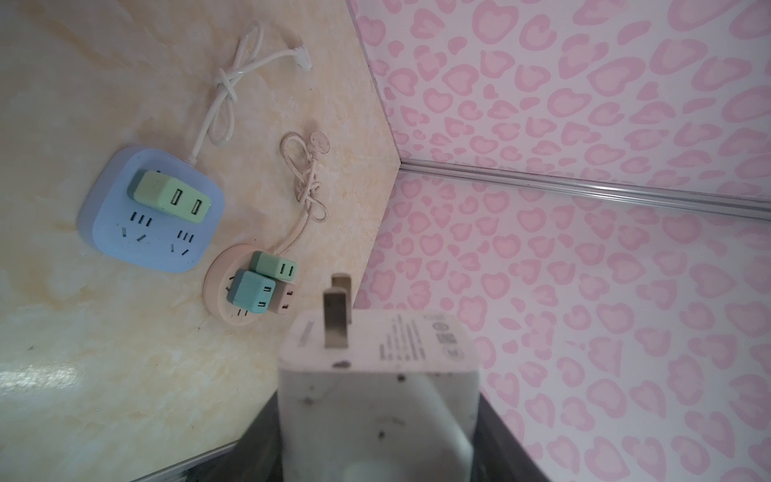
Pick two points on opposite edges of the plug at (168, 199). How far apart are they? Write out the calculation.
True span: about 2.8 cm
Endpoints: (163, 212), (177, 178)
Apparent span = sqrt((177 - 163)^2 + (212 - 178)^2) = 37 px
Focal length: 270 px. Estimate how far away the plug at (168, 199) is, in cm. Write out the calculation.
Depth = focal length * true span / apparent span = 270 * 2.8 / 37 = 20.4 cm
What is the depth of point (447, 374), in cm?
6.4
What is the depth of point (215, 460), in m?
0.413
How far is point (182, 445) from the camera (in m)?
0.356
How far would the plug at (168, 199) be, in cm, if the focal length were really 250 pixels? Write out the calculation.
Depth = focal length * true span / apparent span = 250 * 2.8 / 37 = 18.9 cm
